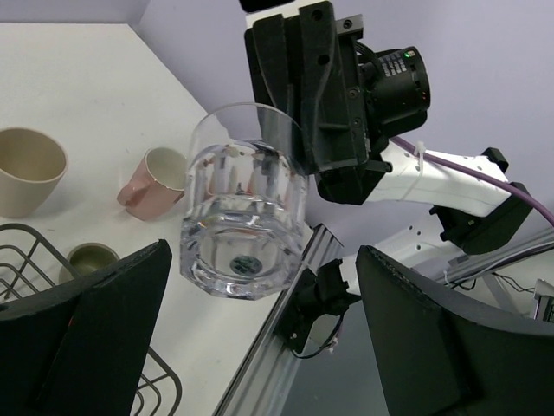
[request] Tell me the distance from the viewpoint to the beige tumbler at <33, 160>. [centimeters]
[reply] Roughly 42.9 centimeters.
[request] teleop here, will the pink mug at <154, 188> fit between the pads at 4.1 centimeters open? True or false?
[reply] false
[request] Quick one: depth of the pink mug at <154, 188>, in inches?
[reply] Maybe 19.4 inches.
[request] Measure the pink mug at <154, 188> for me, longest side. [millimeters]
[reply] About 125 millimeters.
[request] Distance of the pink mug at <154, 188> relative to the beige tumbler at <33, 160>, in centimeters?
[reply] I'd say 15.2 centimeters.
